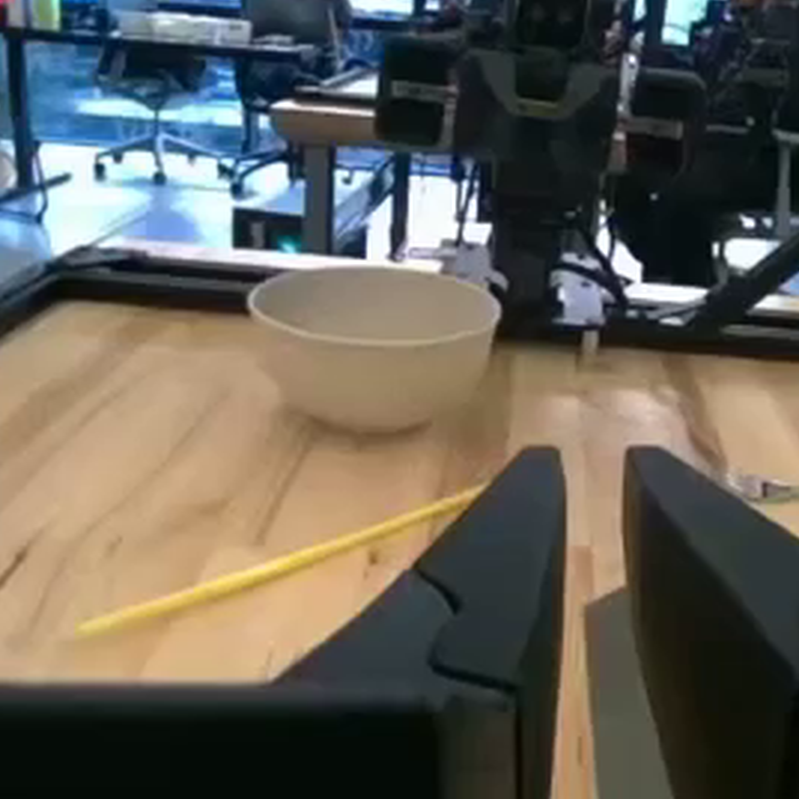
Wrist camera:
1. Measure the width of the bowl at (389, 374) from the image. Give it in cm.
13.1
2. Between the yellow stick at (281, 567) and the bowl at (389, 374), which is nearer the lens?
yellow stick
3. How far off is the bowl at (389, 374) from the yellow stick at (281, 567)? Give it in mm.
141
